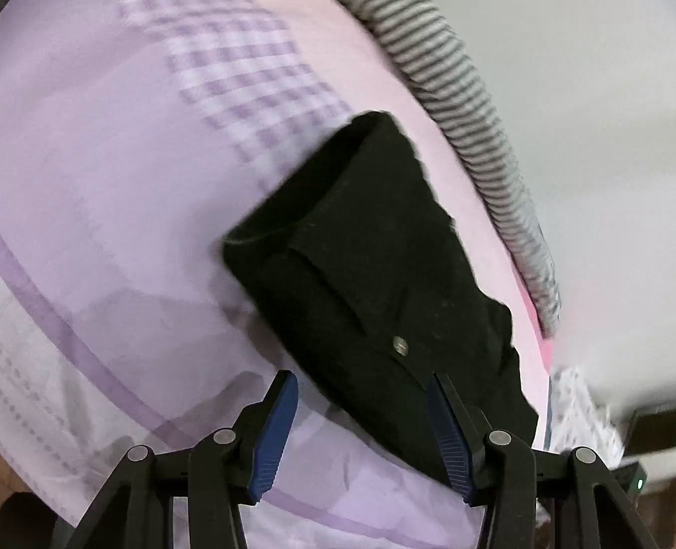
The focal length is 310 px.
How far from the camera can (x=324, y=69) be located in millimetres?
232

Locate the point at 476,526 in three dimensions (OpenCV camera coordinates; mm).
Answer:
(156, 291, 239)

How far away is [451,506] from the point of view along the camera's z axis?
21.0cm

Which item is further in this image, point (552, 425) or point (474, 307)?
point (552, 425)

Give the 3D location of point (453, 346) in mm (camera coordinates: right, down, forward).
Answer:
(93, 57, 230)

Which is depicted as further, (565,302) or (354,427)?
(565,302)

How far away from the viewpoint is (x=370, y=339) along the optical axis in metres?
0.15

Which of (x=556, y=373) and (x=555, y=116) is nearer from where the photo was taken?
(x=555, y=116)

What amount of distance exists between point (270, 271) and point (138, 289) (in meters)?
0.06

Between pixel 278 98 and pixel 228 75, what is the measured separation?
1.58 inches

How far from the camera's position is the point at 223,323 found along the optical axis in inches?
4.95

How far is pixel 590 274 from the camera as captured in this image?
2.067 ft

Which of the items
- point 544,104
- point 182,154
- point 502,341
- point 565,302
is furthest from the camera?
point 565,302

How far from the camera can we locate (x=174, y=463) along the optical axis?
65mm

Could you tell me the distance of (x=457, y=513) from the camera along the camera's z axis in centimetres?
21.6

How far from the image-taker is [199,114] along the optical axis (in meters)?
0.14

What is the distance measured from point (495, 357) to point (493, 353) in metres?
0.01

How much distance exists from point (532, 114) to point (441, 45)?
286 millimetres

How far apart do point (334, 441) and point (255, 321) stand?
0.255ft

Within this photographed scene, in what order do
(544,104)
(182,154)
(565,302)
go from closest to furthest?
(182,154) → (544,104) → (565,302)

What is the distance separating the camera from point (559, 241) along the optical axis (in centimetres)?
61.6

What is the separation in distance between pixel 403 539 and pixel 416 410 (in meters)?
0.11

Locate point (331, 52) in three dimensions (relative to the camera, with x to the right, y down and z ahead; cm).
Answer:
(-1.1, -22.3, 24.9)
